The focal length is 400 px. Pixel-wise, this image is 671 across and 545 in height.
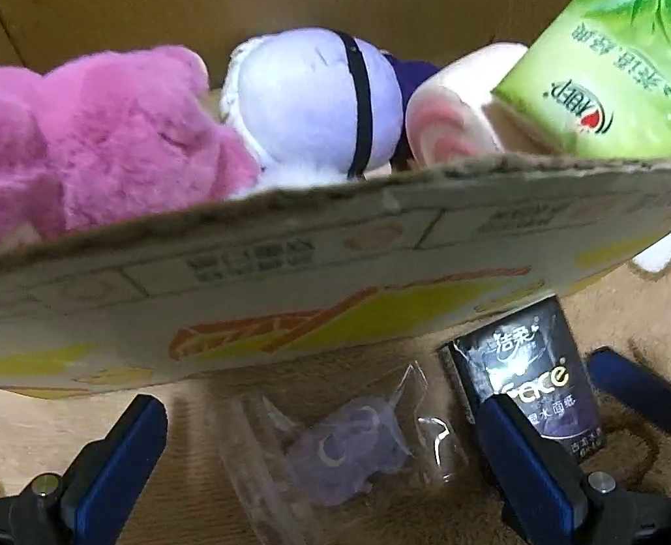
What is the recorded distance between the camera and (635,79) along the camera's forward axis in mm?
71

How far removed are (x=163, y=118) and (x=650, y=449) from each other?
233 millimetres

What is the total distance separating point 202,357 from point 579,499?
9.6 cm

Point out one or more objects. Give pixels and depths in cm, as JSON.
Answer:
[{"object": "cardboard box", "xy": [265, 279], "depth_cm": 5.8}, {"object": "pink plush bear", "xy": [56, 148], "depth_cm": 6.5}, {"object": "white plush", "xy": [323, 103], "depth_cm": 13.2}, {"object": "pink roll cushion", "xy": [460, 122], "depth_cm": 11.7}, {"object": "green tissue pack", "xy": [630, 64], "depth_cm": 7.2}, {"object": "purple toy", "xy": [343, 455], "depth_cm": 11.9}]

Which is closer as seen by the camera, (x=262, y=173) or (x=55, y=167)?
(x=55, y=167)

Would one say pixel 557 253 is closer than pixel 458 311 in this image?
Yes

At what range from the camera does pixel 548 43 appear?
0.288ft

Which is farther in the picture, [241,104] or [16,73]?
[241,104]

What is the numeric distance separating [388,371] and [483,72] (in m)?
0.107

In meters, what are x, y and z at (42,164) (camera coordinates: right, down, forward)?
(-0.057, -0.022, 0.062)

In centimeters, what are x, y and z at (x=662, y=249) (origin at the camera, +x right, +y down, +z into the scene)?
(19.0, -1.5, 17.6)

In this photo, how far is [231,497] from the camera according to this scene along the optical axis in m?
0.120

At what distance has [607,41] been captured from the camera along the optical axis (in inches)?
2.97

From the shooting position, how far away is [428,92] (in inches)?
4.82

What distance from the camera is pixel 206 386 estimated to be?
0.436 feet

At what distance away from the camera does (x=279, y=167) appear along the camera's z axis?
5.37 inches

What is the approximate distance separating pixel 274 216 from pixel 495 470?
92 mm

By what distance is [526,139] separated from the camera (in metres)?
0.104
